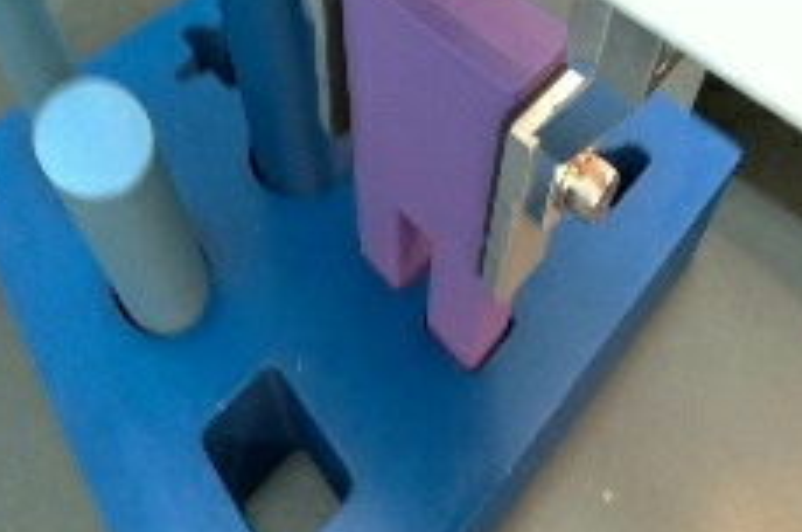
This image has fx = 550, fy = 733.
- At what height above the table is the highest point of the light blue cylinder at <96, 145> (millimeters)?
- About 100 mm
